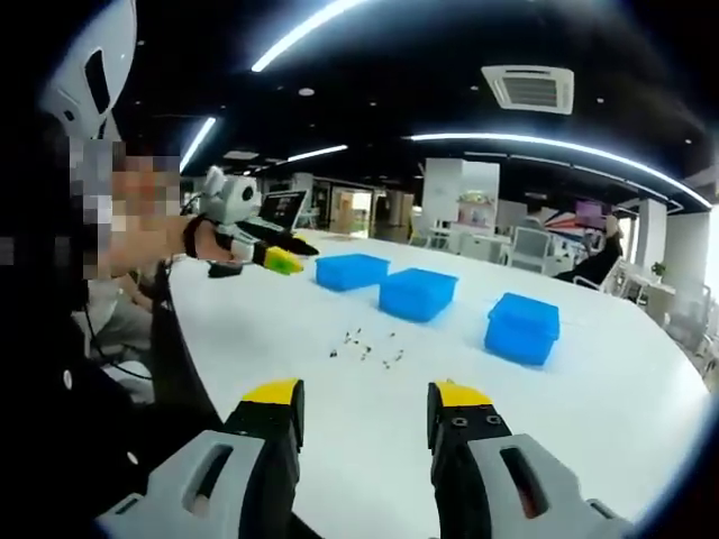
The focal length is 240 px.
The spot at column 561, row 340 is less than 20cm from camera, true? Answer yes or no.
no
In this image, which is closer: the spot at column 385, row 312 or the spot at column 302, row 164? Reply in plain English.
Between the spot at column 385, row 312 and the spot at column 302, row 164, the one more in the foreground is the spot at column 385, row 312.
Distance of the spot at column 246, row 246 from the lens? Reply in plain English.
The range from the camera to the spot at column 246, row 246 is 27.5cm.
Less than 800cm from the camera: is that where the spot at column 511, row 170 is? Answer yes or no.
yes
